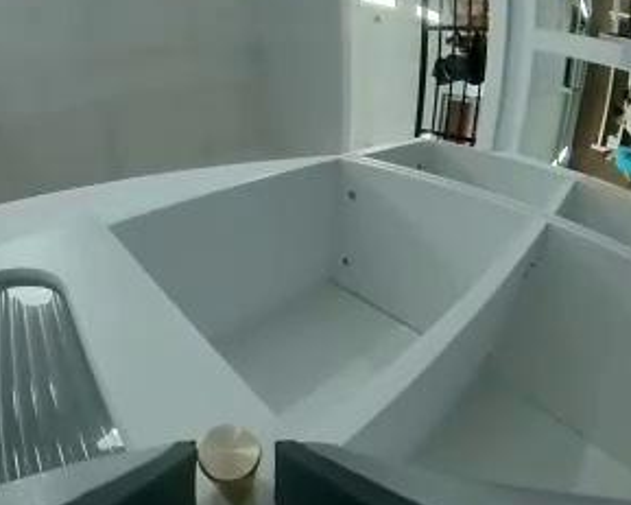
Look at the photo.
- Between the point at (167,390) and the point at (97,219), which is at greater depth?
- The point at (97,219) sits farther back.
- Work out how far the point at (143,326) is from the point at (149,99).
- Close to 13.2 ft.
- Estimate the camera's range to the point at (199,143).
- Its depth is about 13.1 ft.
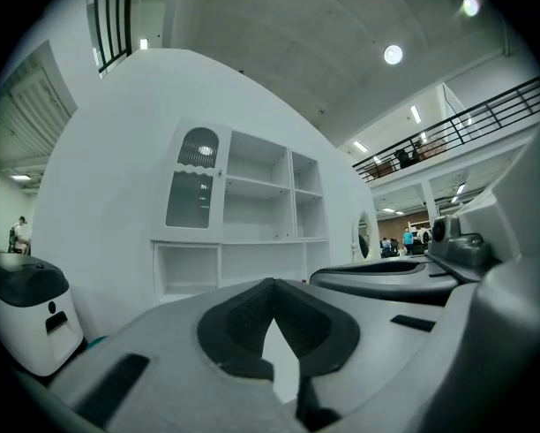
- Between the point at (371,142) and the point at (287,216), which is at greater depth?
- The point at (371,142) sits farther back.
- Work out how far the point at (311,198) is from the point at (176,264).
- Close to 3.2 ft.
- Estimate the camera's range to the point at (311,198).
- Its depth is about 3.1 ft.
